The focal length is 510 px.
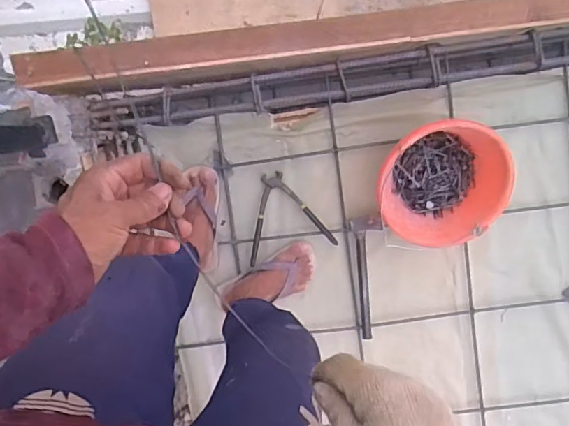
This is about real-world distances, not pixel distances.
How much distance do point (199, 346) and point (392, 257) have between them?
494mm

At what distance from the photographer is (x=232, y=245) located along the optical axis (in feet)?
3.81

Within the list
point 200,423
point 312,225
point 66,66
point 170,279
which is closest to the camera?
point 200,423

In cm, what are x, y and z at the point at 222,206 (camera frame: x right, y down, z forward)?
(-13.9, -1.5, 114.7)

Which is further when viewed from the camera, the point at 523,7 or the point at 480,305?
the point at 480,305

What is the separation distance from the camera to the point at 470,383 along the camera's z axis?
119.6 centimetres

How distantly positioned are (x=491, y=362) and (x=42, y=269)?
3.640ft

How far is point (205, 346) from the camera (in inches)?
47.40

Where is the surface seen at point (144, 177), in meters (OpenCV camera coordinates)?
(-0.114, -0.029, 0.417)

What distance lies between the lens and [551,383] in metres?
1.18

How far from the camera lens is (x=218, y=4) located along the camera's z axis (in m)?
1.77

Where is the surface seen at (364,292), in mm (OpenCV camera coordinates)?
(180, 178, 1147)

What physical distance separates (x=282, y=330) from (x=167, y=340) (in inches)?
6.34

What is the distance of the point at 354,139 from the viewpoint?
1104mm

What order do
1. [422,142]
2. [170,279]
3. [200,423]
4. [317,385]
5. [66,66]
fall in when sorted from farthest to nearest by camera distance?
1. [422,142]
2. [66,66]
3. [170,279]
4. [200,423]
5. [317,385]

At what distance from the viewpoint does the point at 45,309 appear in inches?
14.08

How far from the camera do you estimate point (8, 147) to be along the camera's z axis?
0.76 m

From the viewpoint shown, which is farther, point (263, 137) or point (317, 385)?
point (263, 137)

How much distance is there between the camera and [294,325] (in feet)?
2.56

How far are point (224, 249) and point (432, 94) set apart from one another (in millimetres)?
569

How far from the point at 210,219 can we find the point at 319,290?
29.8cm

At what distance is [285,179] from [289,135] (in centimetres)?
9.6
